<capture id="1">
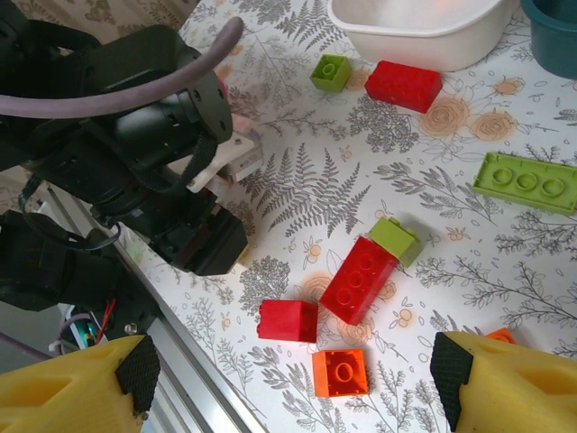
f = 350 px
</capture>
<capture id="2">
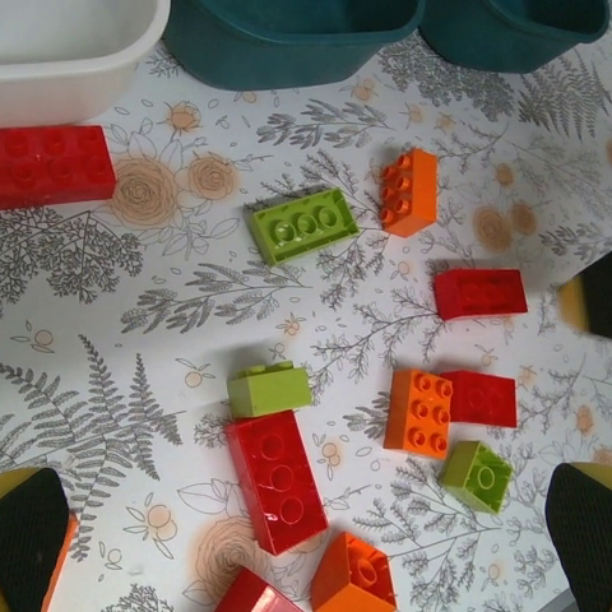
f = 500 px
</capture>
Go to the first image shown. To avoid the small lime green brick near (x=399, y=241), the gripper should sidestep left.
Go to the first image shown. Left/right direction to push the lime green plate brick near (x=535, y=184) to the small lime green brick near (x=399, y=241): left.
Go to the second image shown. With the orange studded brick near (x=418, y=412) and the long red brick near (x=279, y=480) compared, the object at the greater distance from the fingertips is the orange studded brick.
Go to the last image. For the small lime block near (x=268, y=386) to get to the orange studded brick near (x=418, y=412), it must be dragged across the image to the right.
